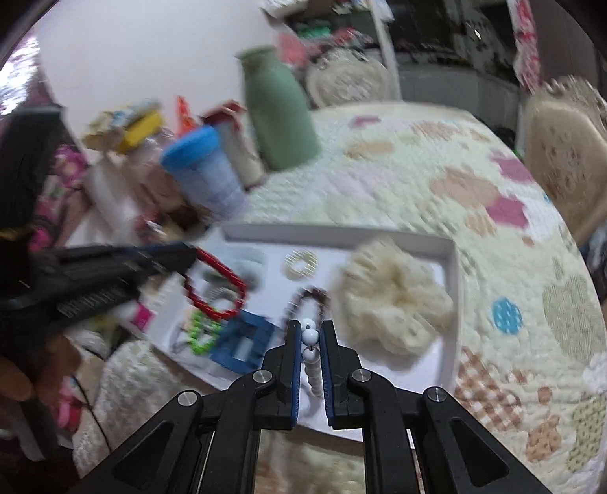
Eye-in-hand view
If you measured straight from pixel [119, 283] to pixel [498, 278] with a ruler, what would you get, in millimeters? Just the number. 325
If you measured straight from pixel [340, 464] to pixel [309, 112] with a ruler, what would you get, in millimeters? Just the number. 571
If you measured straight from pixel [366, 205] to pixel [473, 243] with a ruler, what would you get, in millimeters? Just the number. 165
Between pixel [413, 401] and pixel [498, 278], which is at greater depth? pixel [498, 278]
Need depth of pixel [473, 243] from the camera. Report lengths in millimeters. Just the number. 248
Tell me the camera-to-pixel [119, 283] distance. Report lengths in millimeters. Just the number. 85
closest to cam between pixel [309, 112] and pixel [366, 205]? pixel [366, 205]
